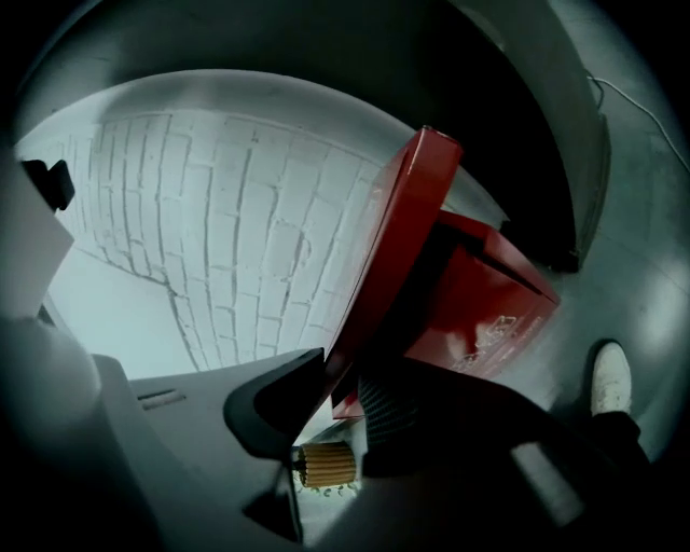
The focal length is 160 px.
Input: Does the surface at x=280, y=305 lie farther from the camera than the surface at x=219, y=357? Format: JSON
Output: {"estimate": false}
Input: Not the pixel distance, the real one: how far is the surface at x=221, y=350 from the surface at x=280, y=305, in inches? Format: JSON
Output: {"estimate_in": 12.3}
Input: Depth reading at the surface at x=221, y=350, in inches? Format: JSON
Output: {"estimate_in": 17.0}
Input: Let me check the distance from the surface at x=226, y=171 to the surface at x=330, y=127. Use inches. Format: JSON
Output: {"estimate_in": 7.4}
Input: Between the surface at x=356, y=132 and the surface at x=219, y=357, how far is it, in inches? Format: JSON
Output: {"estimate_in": 28.7}
